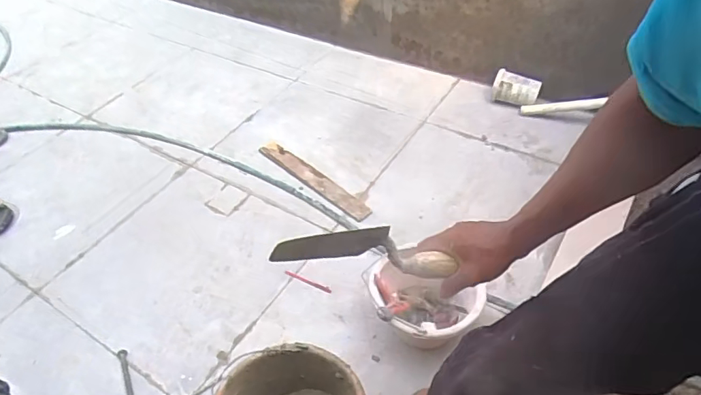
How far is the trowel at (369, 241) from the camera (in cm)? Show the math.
Edges: (274, 247), (457, 267)
Actual size ≈ 21.5 cm
Size in pixels = sqrt((457 - 274)^2 + (267 - 247)^2) = 184 px
Focal length ≈ 490 px
Distance from the camera = focal length * actual size / size in pixels = 490 * 21.5 / 184 = 57.3 cm
